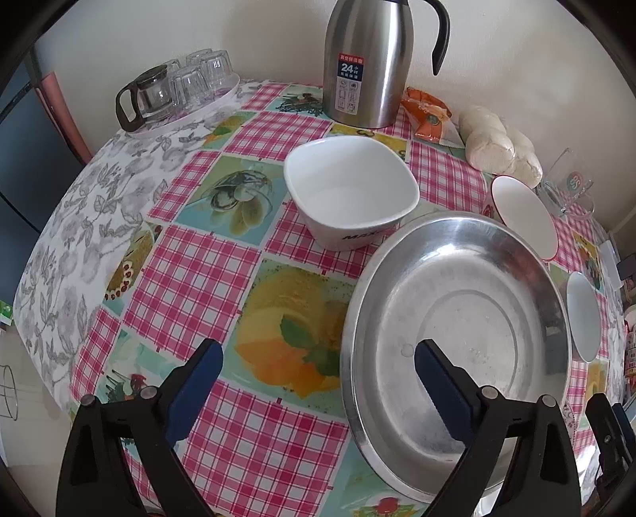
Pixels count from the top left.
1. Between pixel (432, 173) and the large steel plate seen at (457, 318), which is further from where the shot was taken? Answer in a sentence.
For the large steel plate seen at (457, 318) versus pixel (432, 173), the deeper object is pixel (432, 173).
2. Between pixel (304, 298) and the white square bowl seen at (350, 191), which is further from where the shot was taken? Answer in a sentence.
For the white square bowl seen at (350, 191) versus pixel (304, 298), the deeper object is the white square bowl seen at (350, 191).
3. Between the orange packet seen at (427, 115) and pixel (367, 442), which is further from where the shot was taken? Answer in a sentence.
For pixel (367, 442) versus the orange packet seen at (427, 115), the deeper object is the orange packet seen at (427, 115).
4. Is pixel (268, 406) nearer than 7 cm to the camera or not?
no
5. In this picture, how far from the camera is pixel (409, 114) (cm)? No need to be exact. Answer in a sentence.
Seen from the camera, pixel (409, 114) lies at a depth of 31 cm.
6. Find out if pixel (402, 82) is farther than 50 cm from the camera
no
